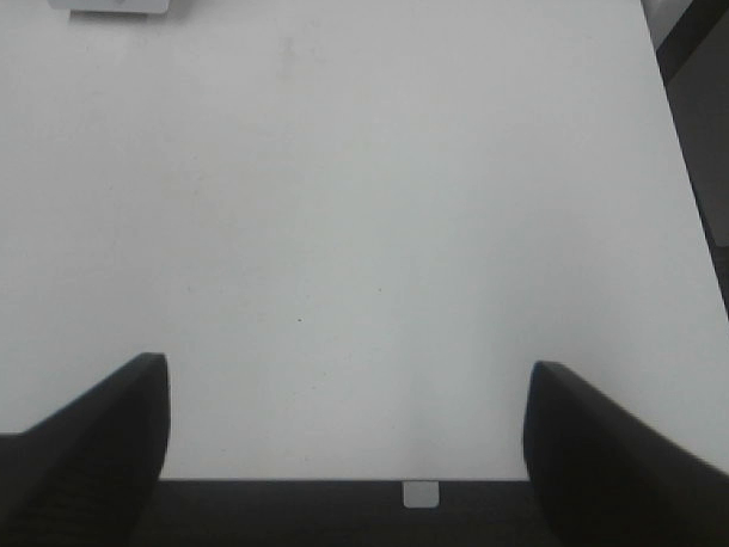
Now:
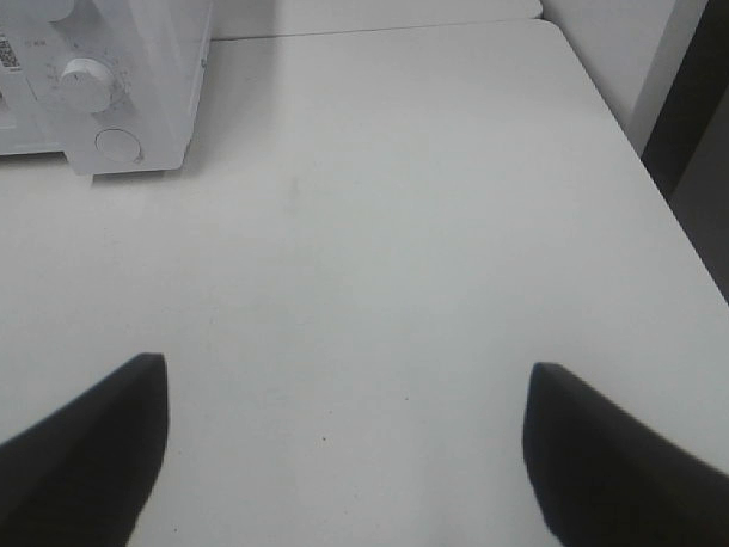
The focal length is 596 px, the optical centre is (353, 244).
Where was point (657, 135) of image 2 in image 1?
[681, 27]
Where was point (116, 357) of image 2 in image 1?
[101, 221]
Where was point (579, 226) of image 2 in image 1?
[578, 129]
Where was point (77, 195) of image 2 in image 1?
[53, 31]
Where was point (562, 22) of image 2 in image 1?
out of view
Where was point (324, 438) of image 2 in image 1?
[301, 322]
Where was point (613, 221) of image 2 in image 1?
[613, 128]
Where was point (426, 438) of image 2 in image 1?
[395, 331]
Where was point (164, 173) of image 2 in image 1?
[148, 16]
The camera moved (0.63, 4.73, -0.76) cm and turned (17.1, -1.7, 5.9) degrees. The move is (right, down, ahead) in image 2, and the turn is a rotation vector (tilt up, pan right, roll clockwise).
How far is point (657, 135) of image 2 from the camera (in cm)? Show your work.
Same point in image 1: (681, 27)
Lens distortion: small
Without the rotation = (681, 27) rotated by (-17.1, 1.7, -5.9) degrees = (667, 181)
Disparity in y = 181 - 135 = 46 px
Pixels from centre = 181 - 244 = -63 px
Depth = (focal length * move down - pixels from centre * move ahead) / disparity = (596 * 4.73 - (-63) * (-0.76)) / 46 = (2819.08 - 47.88) / 46 = 2771.2 / 46 = 60.2 cm
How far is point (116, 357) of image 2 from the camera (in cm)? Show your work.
Same point in image 1: (101, 221)
Lens distortion: small
Without the rotation = (101, 221) rotated by (-17.1, 1.7, -5.9) degrees = (120, 428)
Disparity in y = 428 - 357 = 71 px
Pixels from centre = 428 - 244 = 184 px
Depth = (focal length * move down - pixels from centre * move ahead) / disparity = (596 * 4.73 - 184 * (-0.76)) / 71 = (2819.08 - (-139.84)) / 71 = 2958.92 / 71 = 41.7 cm
